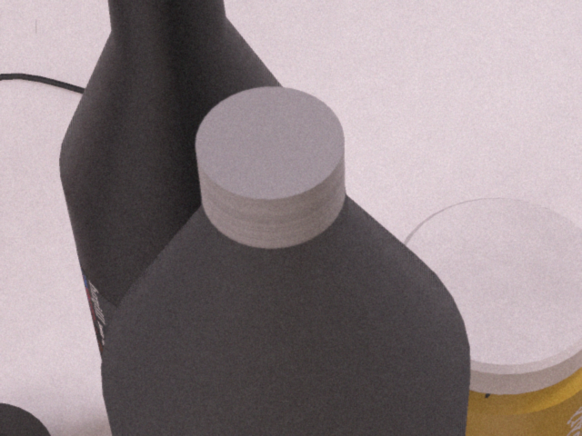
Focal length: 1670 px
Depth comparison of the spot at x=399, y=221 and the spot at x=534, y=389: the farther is the spot at x=399, y=221.
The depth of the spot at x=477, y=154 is 73.9 centimetres.
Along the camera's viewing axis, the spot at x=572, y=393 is 50.3 centimetres out.
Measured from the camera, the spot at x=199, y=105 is 45.6 centimetres away.
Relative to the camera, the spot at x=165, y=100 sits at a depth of 45.4 centimetres.
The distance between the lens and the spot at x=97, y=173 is 47.5 centimetres.
